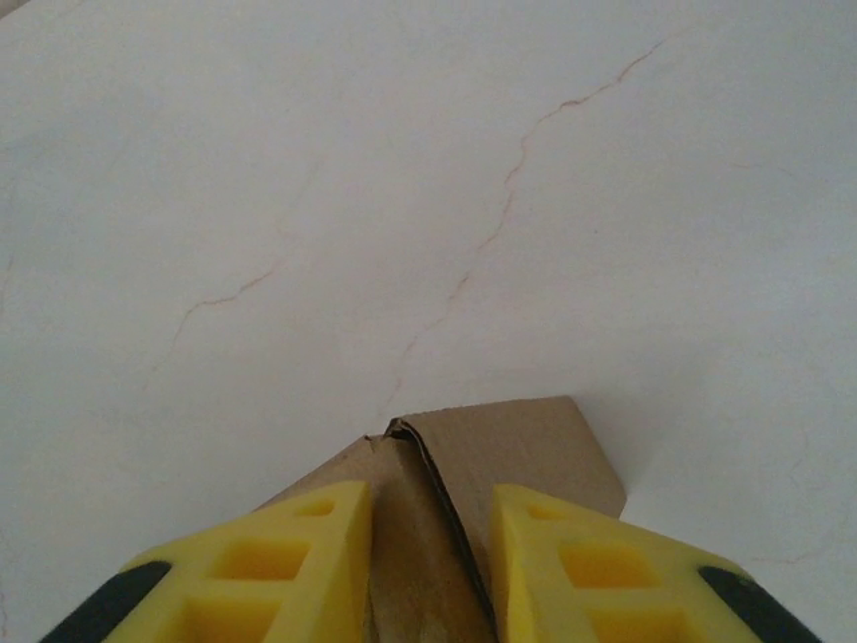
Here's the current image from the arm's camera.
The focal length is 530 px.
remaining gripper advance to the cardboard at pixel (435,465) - 0.007 m
